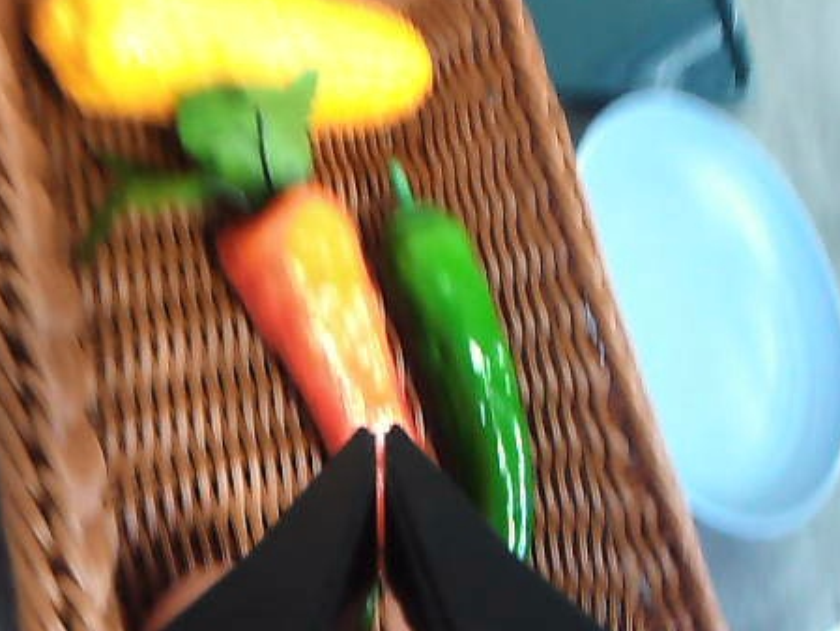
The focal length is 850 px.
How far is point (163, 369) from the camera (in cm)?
24.6
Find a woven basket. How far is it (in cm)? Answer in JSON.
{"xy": [148, 429], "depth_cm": 23.9}
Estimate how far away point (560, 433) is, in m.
0.29
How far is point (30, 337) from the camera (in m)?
0.18
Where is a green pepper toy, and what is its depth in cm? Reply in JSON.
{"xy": [455, 337], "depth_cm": 27.7}
